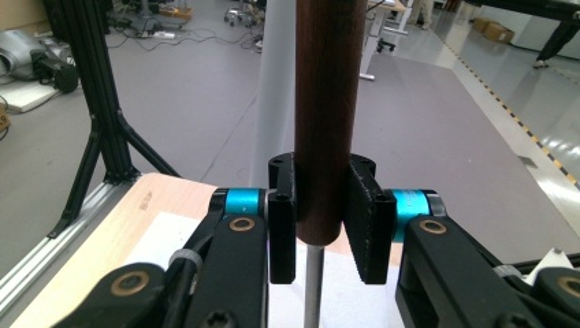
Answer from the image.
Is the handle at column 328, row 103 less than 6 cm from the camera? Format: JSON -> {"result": false}
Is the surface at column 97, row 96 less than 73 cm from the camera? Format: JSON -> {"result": false}
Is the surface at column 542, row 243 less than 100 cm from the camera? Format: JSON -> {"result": false}
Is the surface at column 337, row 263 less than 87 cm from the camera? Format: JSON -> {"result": true}
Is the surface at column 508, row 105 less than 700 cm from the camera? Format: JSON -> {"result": true}
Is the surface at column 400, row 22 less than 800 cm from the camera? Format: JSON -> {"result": true}
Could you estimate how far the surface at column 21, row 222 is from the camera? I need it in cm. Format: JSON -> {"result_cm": 112}
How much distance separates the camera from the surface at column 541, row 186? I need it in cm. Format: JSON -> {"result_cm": 187}
